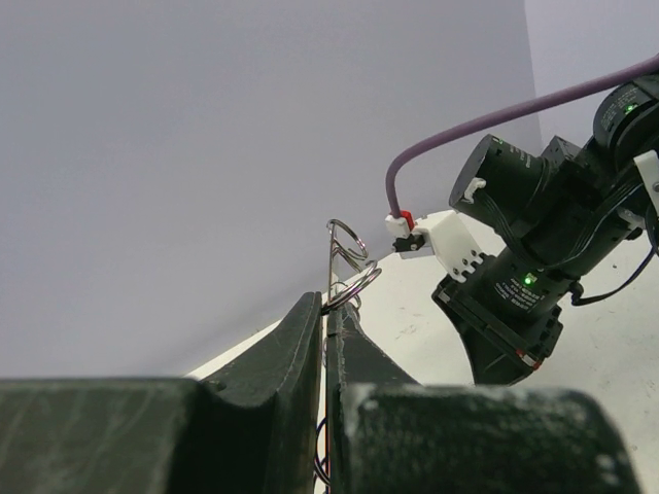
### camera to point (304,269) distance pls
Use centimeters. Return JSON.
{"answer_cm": 82.3}

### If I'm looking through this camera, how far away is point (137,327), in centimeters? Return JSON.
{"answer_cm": 71.4}

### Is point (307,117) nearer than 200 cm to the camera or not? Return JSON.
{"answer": true}

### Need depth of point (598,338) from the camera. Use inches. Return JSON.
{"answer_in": 19.9}

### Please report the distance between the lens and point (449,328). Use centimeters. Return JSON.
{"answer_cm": 60.7}

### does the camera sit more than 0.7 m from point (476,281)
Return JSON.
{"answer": false}

